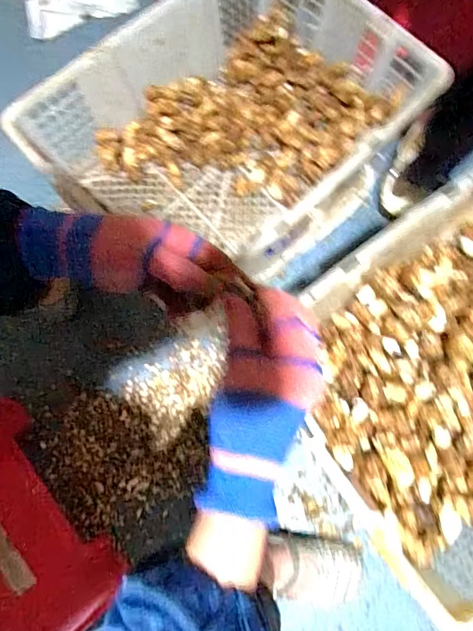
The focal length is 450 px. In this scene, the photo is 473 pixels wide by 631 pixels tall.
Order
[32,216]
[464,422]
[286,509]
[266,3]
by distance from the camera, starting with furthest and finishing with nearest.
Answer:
[286,509], [266,3], [464,422], [32,216]

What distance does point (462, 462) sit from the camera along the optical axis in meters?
0.571

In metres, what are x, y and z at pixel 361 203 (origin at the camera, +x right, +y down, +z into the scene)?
(0.247, -0.225, 0.868)

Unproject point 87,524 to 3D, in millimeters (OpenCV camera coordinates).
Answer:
(-241, 331, 768)

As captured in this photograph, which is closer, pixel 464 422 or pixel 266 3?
pixel 464 422

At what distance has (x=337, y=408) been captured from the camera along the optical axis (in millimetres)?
620

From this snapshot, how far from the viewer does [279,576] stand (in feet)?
2.258

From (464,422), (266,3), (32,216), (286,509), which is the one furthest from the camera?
(286,509)

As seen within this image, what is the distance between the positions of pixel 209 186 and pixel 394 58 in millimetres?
322

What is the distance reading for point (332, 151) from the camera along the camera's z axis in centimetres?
64.9

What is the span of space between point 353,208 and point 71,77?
54.7 centimetres

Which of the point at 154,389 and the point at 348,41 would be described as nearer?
the point at 348,41

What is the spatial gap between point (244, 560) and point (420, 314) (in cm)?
39.3

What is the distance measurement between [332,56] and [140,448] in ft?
2.341

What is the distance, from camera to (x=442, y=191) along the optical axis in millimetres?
534

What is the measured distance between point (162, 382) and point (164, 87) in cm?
50.0

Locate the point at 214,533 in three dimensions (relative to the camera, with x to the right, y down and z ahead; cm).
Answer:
(-1.3, 12.2, 27.3)

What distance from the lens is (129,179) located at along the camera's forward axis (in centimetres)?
69.2

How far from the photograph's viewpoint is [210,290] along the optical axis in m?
0.336

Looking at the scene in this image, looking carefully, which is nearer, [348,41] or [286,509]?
[348,41]

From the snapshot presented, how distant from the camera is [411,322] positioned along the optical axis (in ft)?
1.857

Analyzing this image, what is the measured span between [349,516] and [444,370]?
34.0 cm

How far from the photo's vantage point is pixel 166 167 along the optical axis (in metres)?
0.679
